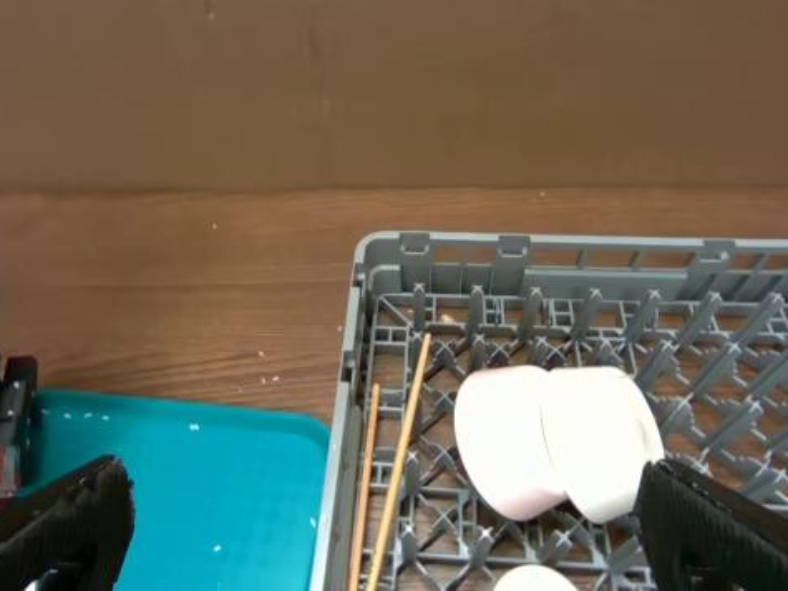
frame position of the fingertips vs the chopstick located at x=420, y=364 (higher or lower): lower
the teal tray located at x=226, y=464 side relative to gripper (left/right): left
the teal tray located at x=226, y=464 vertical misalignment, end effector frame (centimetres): 28 down
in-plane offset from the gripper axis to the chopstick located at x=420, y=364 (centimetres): 3 right and 16 down
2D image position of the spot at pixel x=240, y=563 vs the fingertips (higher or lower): lower
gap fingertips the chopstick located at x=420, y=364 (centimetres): 34
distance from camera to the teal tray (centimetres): 49
